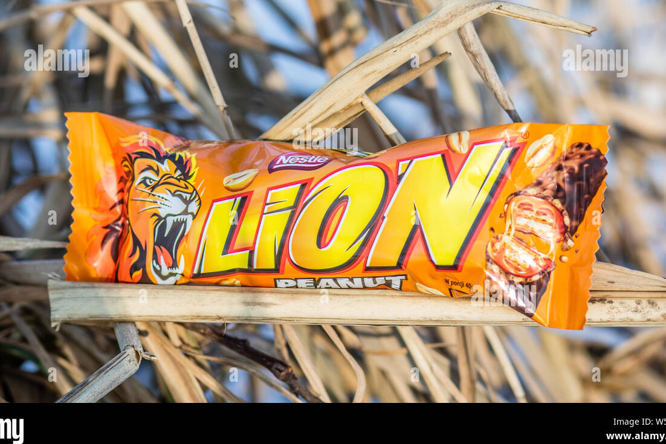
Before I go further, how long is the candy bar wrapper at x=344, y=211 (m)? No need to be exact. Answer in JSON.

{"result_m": 0.15}

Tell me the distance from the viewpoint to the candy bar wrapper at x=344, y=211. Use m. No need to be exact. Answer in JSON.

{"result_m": 0.19}

